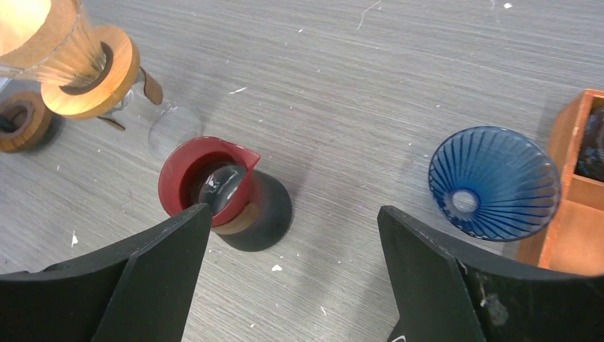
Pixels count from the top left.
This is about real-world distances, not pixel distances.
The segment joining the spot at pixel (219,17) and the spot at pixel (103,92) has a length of 271 millimetres.
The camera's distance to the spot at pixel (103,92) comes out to 273 millimetres.
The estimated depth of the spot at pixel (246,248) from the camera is 325 millimetres.
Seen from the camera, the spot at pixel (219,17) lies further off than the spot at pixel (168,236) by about 373 millimetres.
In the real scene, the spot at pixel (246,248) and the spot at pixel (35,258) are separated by 308 millimetres, point to point.
